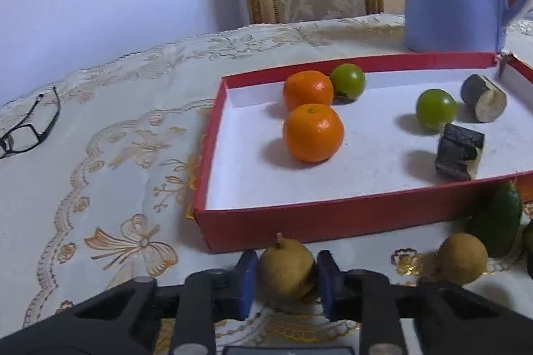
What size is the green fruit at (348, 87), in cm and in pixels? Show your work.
Real size ~ 3.6 cm
Opposite edges: (348, 63), (348, 102)
Apparent size = 102 - 63 = 39 px
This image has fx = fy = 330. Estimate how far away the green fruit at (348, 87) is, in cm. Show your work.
Depth = focal length * real size / apparent size = 330 * 3.6 / 39 = 30.5 cm
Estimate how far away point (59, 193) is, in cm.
24.7
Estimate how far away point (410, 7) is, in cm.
39.4
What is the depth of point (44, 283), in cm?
17.2
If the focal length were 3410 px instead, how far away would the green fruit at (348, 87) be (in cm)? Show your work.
Depth = focal length * real size / apparent size = 3410 * 3.6 / 39 = 314.8 cm
